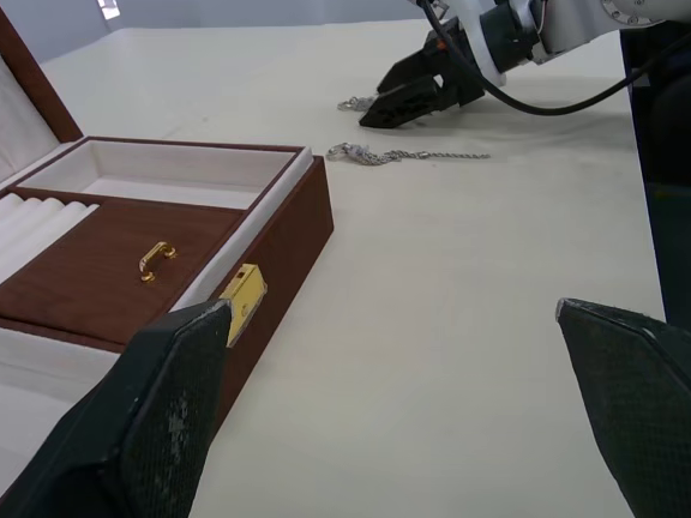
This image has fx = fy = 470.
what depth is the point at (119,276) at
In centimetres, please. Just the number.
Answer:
18.3
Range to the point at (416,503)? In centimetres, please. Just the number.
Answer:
15.6
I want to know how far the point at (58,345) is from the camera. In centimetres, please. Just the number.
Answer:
15.9
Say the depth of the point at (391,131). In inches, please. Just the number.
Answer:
15.5
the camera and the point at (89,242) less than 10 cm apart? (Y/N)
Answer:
N
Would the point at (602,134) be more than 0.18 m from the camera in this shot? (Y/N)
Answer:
Y
